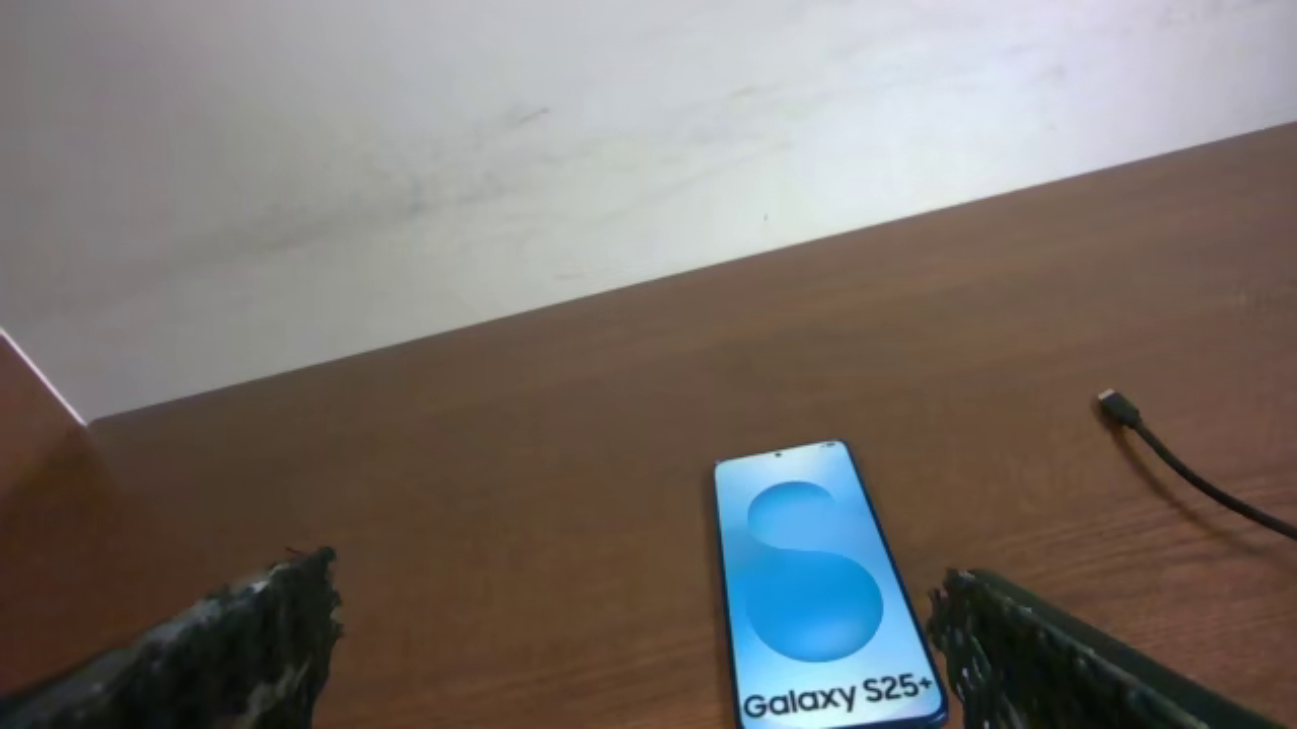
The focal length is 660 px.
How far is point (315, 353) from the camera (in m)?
0.642
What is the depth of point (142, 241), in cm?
57.9
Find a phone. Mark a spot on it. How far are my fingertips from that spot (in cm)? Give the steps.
Where the fingertips would meet: pixel (643, 598), depth ≈ 9.5 cm
Phone: pixel (831, 659), depth ≈ 25.2 cm
Forward = object depth - fingertip depth = 25.2 - 9.5 = 15.7 cm
Right of the fingertips ≈ 7.1 cm
Down from the fingertips ≈ 7.9 cm
Distance = √(forward² + right² + down²) = √(15.7² + 7.1² + 7.9²) = 19.0 cm
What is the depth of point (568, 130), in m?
0.557
